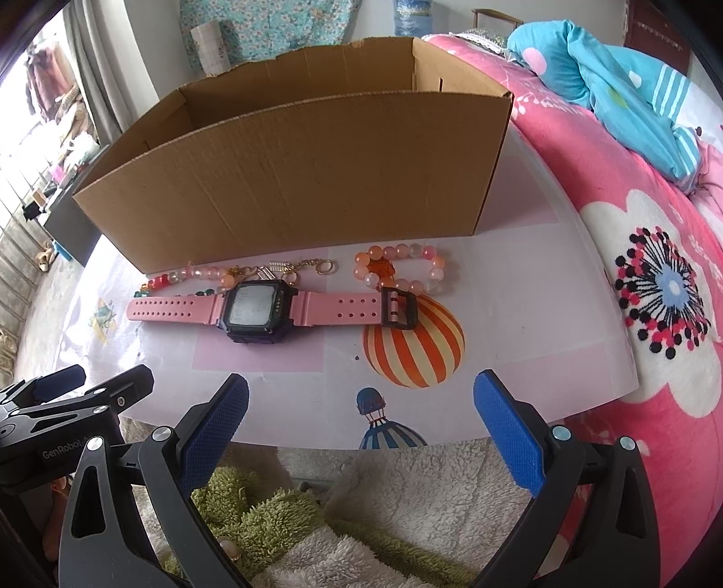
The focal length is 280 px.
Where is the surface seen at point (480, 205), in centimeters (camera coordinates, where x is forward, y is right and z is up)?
(16.2, 7.9, 6.1)

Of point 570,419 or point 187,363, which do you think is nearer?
point 570,419

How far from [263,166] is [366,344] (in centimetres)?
11.5

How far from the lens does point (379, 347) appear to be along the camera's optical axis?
0.517 feet

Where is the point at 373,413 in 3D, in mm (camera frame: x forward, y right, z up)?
(140, 8, -61)

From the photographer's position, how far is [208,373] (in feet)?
0.518

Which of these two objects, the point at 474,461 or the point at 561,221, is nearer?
the point at 474,461

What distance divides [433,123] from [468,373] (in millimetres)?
133

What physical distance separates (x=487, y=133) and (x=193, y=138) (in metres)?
0.150

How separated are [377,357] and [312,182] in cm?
10.5

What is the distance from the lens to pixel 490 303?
163mm

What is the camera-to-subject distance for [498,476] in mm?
142

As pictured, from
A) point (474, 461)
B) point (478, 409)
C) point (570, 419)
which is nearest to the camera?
point (478, 409)

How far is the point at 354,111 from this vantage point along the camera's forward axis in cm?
10.5

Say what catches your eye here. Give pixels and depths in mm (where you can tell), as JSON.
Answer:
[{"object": "pink watch", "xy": [252, 308], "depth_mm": 161}, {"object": "cardboard box", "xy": [316, 172], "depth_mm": 138}, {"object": "round bead bracelet", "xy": [402, 267]}, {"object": "small gold clasp chain", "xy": [297, 267]}]

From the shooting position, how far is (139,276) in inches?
8.16

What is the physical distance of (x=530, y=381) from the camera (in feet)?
0.448

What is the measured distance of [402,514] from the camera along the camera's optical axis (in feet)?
0.516
